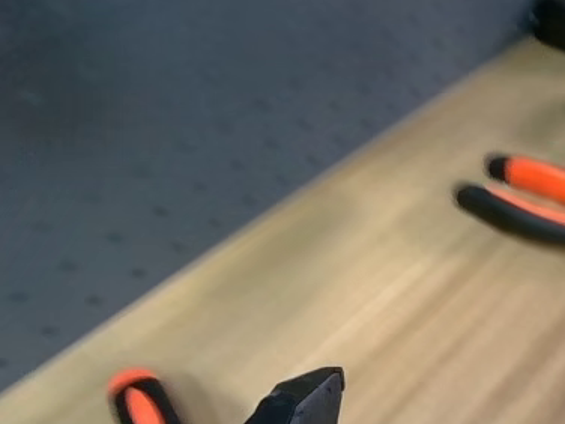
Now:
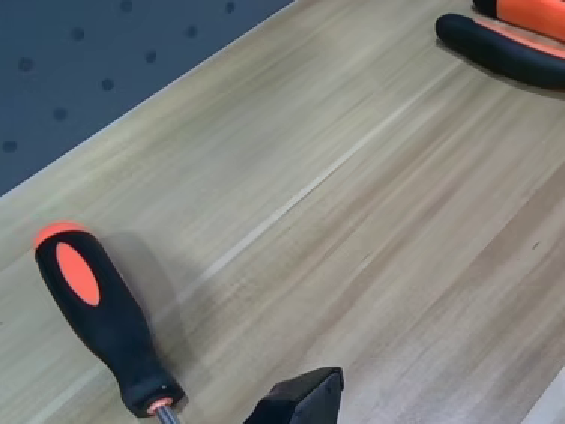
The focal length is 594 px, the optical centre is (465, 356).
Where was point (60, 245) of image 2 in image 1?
[130, 390]
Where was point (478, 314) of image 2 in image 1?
out of view
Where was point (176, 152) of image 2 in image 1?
[229, 302]
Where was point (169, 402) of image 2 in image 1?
out of view
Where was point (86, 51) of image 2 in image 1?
[163, 224]
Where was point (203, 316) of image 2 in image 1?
out of view
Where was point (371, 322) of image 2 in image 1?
out of view
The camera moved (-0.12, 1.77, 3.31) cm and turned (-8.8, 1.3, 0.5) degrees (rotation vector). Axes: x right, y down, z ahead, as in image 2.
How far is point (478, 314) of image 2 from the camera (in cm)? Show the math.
In image 1: out of view, so can't triangulate
Estimated depth ≈ 23.0 cm
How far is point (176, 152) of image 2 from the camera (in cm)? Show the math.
In image 1: (229, 302)
Lens distortion: small
With the camera's turn undone = (229, 302) rotated by (8.8, -1.3, -0.5) degrees = (206, 209)
Parallax in y = 209 - 152 = 57 px
Pixels from centre = 209 - 356 = -147 px
Depth = (focal length · move down - pixels from centre · move ahead) / parallax = (594 · 1.77 - (-147) · 3.31) / 57 = (1051.38 - (-486.57)) / 57 = 1537.95 / 57 = 27.0 cm
